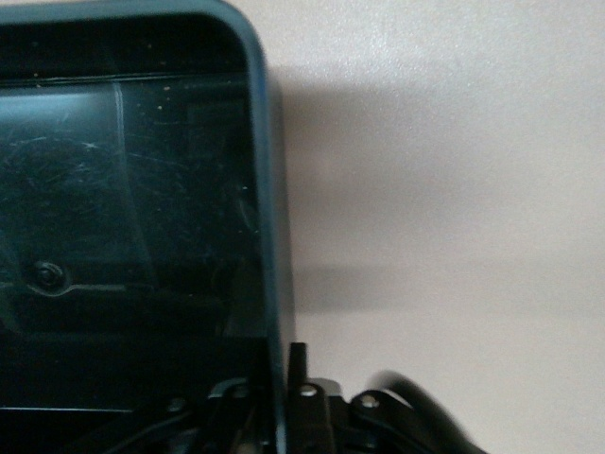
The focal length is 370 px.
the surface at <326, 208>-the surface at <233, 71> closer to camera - the surface at <233, 71>
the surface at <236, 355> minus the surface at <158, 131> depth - 49 mm
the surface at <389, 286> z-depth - 221 mm
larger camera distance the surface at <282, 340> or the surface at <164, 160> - the surface at <164, 160>
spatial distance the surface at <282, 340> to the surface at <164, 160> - 128 mm
